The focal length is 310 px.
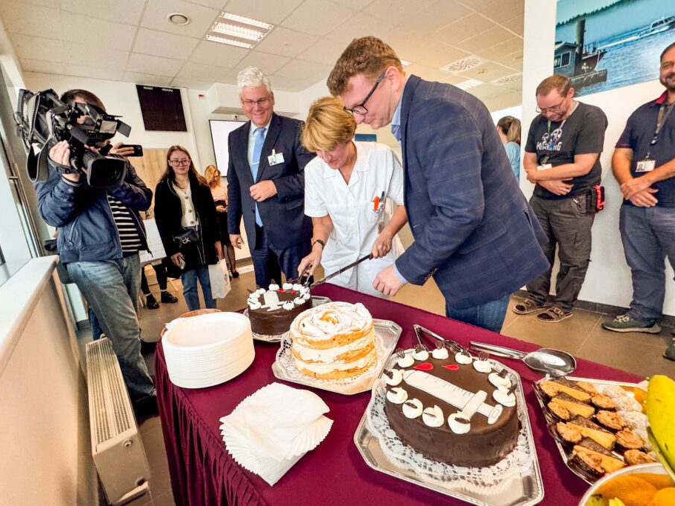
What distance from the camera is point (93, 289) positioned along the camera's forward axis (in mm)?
1617

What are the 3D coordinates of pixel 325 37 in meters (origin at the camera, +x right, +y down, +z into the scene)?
(-0.17, -2.88, 4.20)

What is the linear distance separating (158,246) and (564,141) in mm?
5067

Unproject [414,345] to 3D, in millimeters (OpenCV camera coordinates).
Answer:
(226, 275, 945)

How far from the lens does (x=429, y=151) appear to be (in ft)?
3.20

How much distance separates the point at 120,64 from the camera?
4.24 meters

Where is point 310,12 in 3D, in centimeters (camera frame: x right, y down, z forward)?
(-32, -273, 355)

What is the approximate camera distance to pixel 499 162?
3.63 ft

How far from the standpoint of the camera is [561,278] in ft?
9.75

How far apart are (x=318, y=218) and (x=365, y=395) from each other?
1172 mm

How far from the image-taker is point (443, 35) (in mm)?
4526

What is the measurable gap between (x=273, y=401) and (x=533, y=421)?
0.54 metres

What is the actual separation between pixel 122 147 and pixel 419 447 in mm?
1785

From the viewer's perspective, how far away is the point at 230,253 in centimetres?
390

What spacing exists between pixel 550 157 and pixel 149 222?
16.9 feet

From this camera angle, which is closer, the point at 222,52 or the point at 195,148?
the point at 222,52

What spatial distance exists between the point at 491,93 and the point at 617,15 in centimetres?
652

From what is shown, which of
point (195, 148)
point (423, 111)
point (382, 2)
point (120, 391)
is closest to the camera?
point (423, 111)

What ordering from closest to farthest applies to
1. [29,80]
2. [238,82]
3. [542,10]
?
[238,82], [542,10], [29,80]

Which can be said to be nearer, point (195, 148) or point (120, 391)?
point (120, 391)

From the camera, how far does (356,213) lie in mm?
1629

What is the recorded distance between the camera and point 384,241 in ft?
4.97

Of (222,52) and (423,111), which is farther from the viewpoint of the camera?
(222,52)
